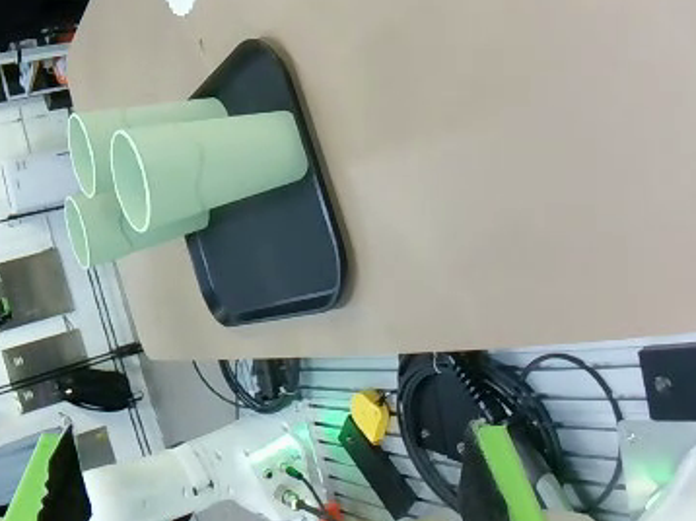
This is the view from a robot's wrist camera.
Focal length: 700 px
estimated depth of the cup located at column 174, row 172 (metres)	0.547
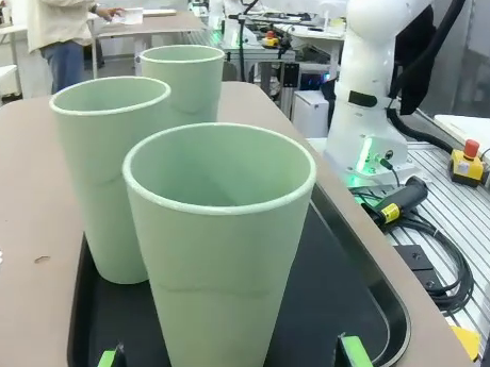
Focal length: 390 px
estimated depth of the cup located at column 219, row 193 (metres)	0.228
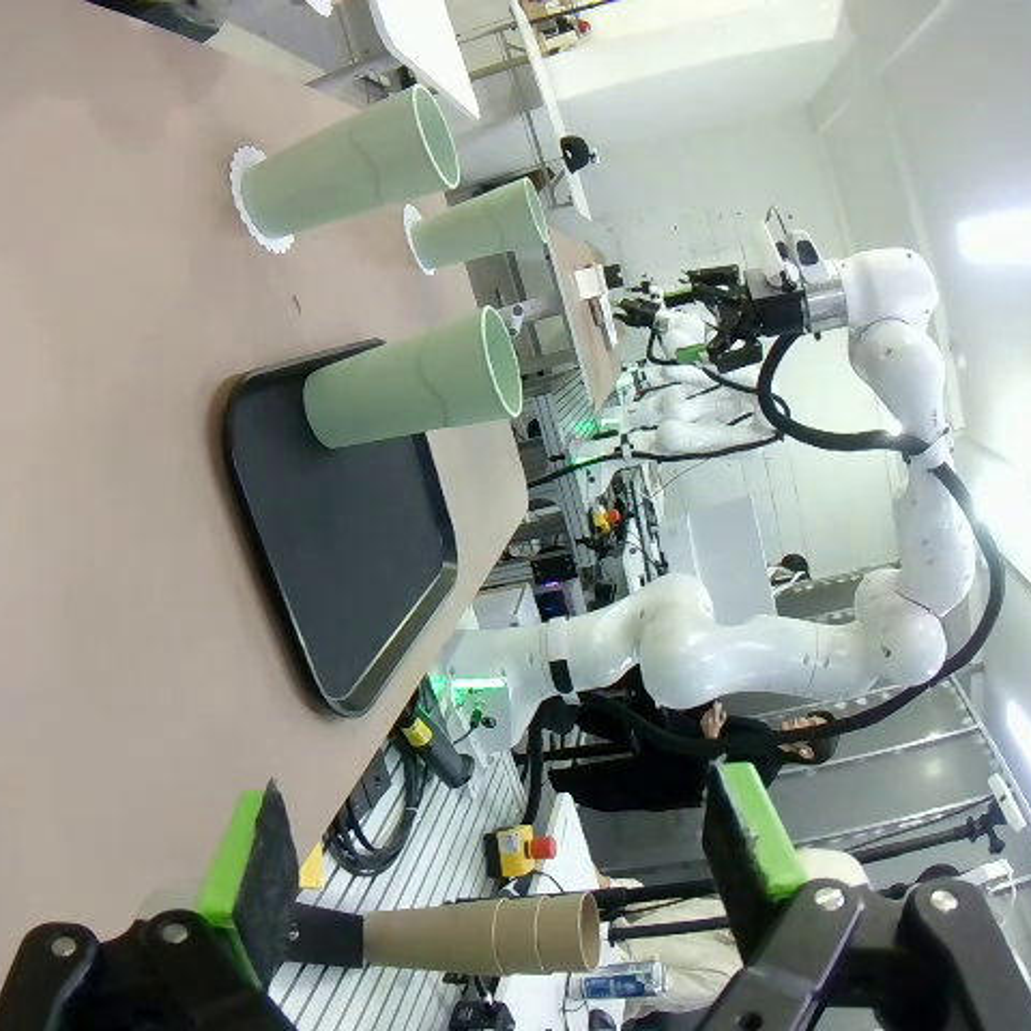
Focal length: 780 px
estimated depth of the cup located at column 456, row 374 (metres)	0.549
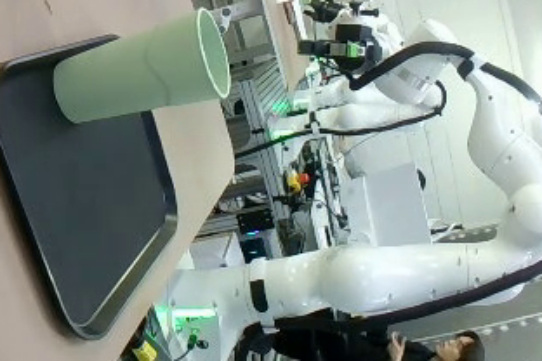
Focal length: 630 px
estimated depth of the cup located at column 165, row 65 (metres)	0.553
